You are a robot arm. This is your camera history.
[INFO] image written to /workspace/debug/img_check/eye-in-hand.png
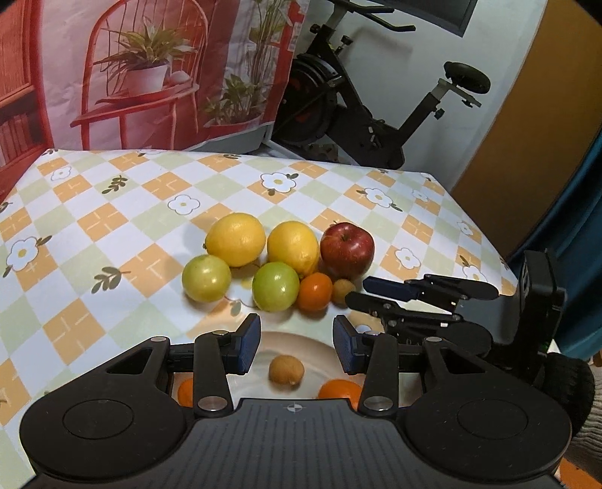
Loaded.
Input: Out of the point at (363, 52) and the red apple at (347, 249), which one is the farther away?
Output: The point at (363, 52).
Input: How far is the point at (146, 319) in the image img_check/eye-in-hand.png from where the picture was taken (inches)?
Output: 9.3 in.
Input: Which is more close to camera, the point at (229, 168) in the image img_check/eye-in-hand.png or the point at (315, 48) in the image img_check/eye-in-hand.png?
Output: The point at (229, 168) in the image img_check/eye-in-hand.png.
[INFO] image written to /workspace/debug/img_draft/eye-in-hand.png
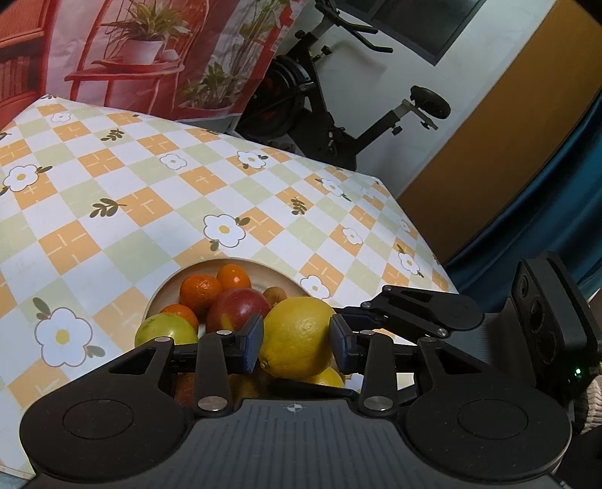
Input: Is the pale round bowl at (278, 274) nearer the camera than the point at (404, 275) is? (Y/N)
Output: Y.
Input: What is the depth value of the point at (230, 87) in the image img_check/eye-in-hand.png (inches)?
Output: 36.1 in.
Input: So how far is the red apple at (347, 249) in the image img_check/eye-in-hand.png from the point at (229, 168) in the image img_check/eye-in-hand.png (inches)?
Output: 10.0 in.
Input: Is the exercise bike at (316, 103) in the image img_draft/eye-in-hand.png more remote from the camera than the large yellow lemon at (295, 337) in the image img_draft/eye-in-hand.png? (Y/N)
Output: Y.
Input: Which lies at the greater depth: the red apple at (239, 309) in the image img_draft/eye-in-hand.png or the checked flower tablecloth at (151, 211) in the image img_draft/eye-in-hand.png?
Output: The checked flower tablecloth.
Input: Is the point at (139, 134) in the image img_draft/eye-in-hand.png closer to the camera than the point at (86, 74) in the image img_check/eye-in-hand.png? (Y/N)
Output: Y.
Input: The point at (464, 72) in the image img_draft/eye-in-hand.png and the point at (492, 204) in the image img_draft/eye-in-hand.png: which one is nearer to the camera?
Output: The point at (492, 204) in the image img_draft/eye-in-hand.png.
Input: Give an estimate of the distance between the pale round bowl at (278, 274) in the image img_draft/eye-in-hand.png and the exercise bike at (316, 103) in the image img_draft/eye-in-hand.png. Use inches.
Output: 47.6 in.
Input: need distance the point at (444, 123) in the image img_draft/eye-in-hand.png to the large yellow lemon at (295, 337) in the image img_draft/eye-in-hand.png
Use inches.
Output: 60.2 in.
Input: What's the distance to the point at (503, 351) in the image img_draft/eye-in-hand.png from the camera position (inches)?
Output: 5.5 in.
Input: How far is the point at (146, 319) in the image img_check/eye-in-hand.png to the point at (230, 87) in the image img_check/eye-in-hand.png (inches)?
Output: 38.6 in.
